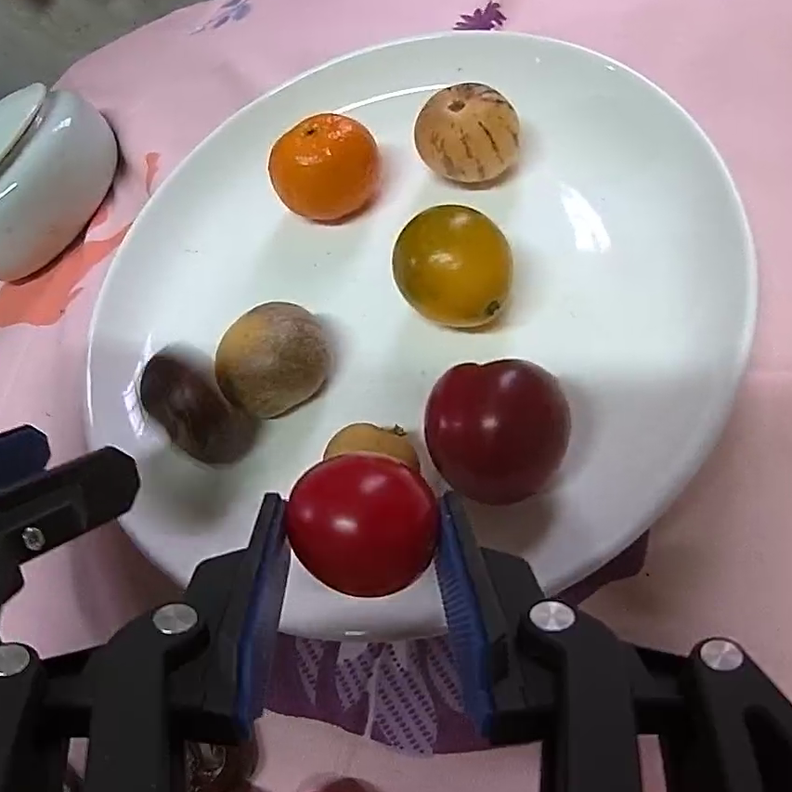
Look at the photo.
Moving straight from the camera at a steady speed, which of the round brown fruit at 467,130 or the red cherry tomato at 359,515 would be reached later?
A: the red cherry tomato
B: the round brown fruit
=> B
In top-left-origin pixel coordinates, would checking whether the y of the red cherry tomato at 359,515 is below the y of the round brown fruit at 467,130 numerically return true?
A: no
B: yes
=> A
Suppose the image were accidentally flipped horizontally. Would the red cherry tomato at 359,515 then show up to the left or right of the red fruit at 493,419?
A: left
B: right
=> B
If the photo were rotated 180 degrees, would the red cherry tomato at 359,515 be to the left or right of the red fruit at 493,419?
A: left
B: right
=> B
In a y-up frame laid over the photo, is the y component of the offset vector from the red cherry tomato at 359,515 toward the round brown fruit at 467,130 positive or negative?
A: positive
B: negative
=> A
